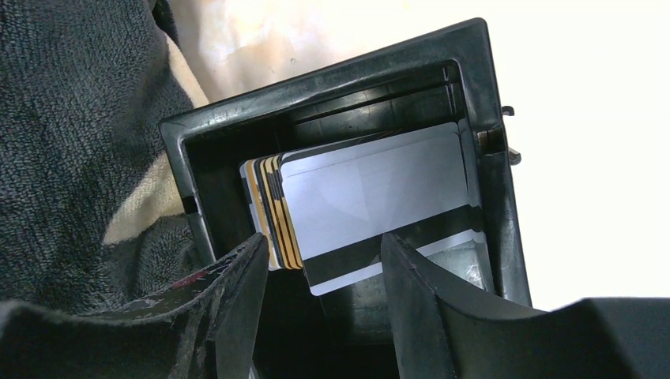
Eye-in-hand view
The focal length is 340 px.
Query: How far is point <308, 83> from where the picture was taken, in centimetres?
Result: 12.4 cm.
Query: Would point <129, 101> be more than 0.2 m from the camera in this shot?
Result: No.
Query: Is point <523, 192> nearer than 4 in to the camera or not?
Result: No.
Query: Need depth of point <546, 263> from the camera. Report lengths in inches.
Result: 7.0 in.
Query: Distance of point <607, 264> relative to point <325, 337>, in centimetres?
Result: 16.5 cm.
